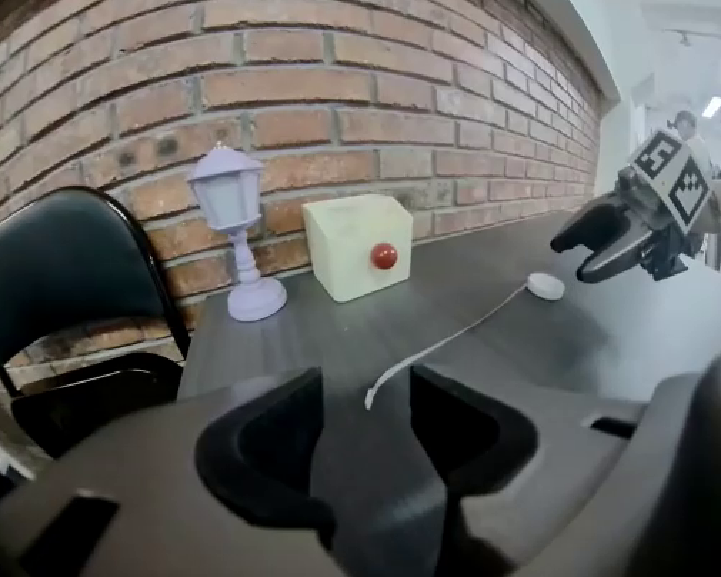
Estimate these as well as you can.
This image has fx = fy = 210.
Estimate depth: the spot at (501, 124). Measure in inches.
14.1 inches
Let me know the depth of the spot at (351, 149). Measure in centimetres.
27.6 centimetres
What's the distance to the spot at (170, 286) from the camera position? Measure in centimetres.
25.4 centimetres
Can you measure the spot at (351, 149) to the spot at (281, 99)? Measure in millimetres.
120 millimetres
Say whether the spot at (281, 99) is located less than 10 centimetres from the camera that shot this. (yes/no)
No
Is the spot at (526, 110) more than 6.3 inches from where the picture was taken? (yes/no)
Yes
